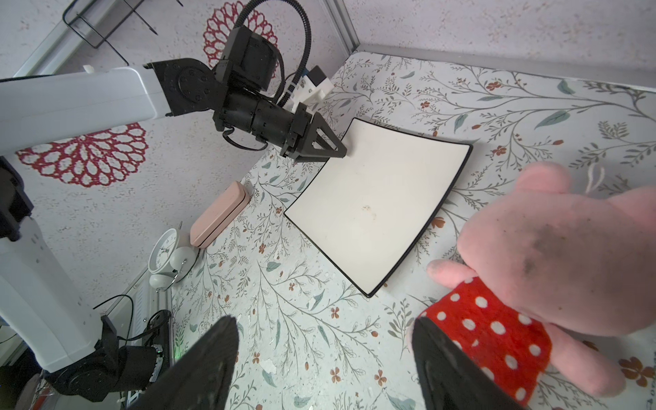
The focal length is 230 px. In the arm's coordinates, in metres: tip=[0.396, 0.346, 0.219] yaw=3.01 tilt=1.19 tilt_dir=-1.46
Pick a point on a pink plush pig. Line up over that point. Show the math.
Pink plush pig: pixel (559, 249)
Spot straight below the gripper: (425, 362)
Gap right in the image: about 0.118 m
Gap up in the image: about 0.050 m
Image right, in the arm's axes = (cos(yaw), sin(yaw)) = (cos(3.01), sin(3.01)) = (-0.991, 0.131)
Image up, in the arm's axes = (-sin(yaw), cos(yaw)) = (-0.131, -0.991)
Move = gap right * image right + gap up * image up = 0.118 * (-0.991, 0.131) + 0.050 * (-0.131, -0.991) = (-0.123, -0.034) m
Goal = tip + move = (0.396, 0.346) + (-0.123, -0.034) = (0.273, 0.312) m
Length of the move = sqrt((-0.123)^2 + (-0.034)^2) = 0.128 m
Already lined up (within 0.02 m)? 0.128 >= 0.02, so no
